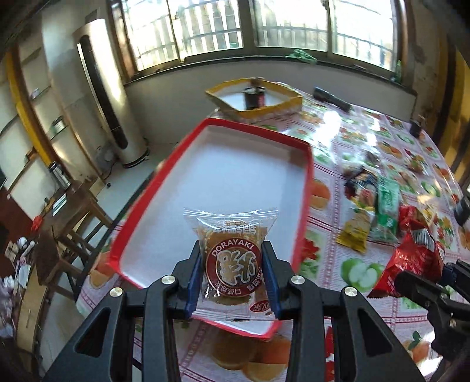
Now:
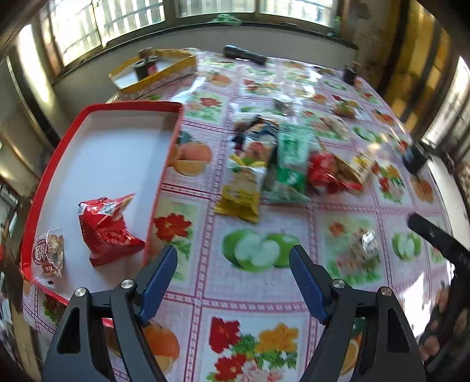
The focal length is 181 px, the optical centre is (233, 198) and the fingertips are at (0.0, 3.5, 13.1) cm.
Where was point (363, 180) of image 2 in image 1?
[429, 228]
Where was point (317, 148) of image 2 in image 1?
[401, 199]
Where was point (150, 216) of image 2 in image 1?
[294, 238]
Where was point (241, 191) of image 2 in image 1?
[359, 228]
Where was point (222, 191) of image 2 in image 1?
[344, 226]
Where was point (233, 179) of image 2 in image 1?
[354, 218]
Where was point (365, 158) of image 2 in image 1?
[430, 210]
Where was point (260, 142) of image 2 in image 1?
[368, 191]
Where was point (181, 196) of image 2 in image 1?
[312, 225]
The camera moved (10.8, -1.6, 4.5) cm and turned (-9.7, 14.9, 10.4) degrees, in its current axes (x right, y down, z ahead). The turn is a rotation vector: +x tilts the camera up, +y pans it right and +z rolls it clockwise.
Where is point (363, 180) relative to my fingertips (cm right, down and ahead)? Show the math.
In image 1: (429, 228)
Lens distortion: too large to triangulate
Estimated depth ≈ 21.8 cm
Right of the camera ≈ 19.4 cm
Down from the camera ≈ -2.7 cm
Offset = (right, down, depth) − fingertips = (19.4, -2.7, 21.8) − (0.0, 3.5, 13.1) = (19.4, -6.2, 8.7) cm
Between the fingers? no
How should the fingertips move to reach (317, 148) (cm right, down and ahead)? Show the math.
In image 1: (401, 199)
Lens distortion: too large to triangulate
Estimated depth ≈ 24.7 cm
Right of the camera ≈ 12.9 cm
Down from the camera ≈ -7.6 cm
Offset = (right, down, depth) − fingertips = (12.9, -7.6, 24.7) − (0.0, 3.5, 13.1) = (12.9, -11.1, 11.6) cm
Between the fingers? no
